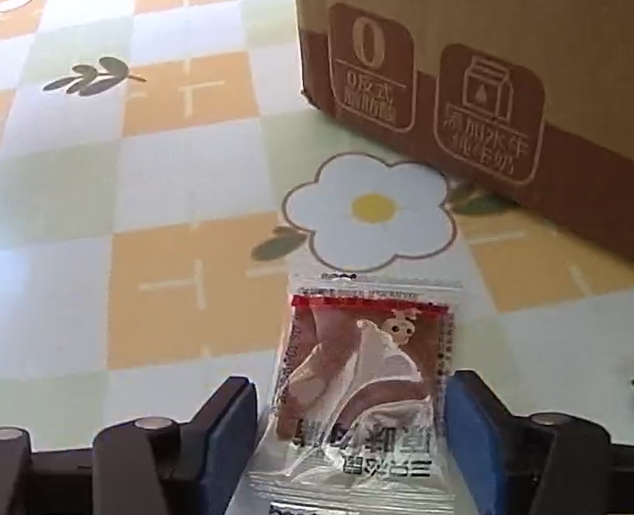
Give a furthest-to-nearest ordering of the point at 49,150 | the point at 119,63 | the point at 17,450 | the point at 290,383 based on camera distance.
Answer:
the point at 119,63 → the point at 49,150 → the point at 290,383 → the point at 17,450

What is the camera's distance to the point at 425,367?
170 millimetres

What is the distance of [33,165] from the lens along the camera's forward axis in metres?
0.253

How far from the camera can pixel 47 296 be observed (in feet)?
0.672

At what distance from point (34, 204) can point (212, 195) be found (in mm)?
67

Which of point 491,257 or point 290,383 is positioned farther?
point 491,257

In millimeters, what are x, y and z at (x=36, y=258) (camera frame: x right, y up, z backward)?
(-93, -1, -217)

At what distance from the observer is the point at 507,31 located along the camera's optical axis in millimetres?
171

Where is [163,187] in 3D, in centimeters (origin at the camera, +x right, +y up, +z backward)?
(-5.4, 2.4, -23.7)

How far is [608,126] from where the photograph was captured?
0.549 feet

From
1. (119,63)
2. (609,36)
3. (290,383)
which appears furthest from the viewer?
(119,63)

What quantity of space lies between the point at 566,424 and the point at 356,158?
16.1cm

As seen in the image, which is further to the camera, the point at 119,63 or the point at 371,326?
the point at 119,63

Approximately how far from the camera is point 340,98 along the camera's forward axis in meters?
0.232

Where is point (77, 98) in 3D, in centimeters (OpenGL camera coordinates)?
(-10.5, 6.8, -28.3)

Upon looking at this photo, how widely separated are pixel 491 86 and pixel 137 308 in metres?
0.121

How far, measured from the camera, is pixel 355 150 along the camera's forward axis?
24.3cm

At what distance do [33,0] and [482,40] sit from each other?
0.979 ft

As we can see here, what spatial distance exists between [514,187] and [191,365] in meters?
0.108

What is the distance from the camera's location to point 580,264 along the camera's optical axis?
199 millimetres

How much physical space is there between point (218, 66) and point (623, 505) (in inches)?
9.88

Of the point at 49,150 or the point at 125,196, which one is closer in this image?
the point at 125,196

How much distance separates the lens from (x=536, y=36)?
0.166 metres
